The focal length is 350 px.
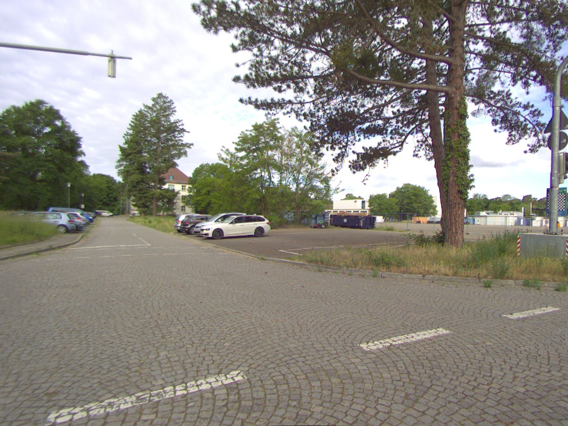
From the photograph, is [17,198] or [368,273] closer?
[368,273]

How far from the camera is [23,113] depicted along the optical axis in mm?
83956

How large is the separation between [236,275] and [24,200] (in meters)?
91.6

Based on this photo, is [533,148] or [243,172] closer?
[533,148]

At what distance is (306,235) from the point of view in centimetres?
2204

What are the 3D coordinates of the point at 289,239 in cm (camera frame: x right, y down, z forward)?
(31, 141, 1925)

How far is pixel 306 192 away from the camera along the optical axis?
3736 centimetres

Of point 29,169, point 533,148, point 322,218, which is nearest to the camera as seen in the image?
point 533,148

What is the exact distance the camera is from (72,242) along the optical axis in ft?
57.8

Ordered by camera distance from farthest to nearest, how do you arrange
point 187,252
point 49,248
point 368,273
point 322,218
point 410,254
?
1. point 322,218
2. point 49,248
3. point 187,252
4. point 410,254
5. point 368,273

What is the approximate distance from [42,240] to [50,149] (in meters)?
80.2

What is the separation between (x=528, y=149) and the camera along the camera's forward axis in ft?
54.8

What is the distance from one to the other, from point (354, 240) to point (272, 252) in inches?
239

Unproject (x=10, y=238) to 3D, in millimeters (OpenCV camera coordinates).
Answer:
(-11284, 995, 15341)

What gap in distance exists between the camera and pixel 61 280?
7774 mm

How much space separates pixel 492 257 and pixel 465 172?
17.5ft

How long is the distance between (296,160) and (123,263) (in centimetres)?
2952

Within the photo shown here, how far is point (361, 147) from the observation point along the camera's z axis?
754 inches

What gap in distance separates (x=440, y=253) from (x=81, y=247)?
1397 cm

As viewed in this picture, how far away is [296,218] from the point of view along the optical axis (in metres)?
35.9

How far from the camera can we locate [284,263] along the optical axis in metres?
11.1

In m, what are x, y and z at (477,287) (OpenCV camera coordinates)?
(4.34, 1.60, 7.56)
